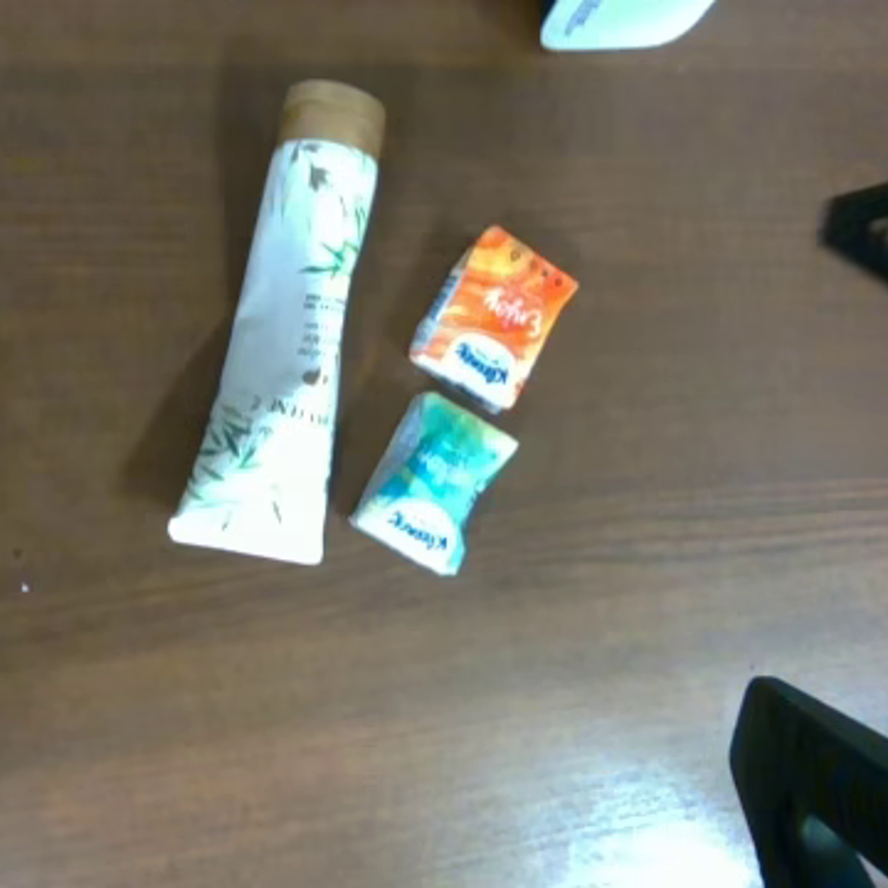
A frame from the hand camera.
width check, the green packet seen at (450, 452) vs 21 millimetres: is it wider yes
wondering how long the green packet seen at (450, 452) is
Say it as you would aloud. seventy-three millimetres
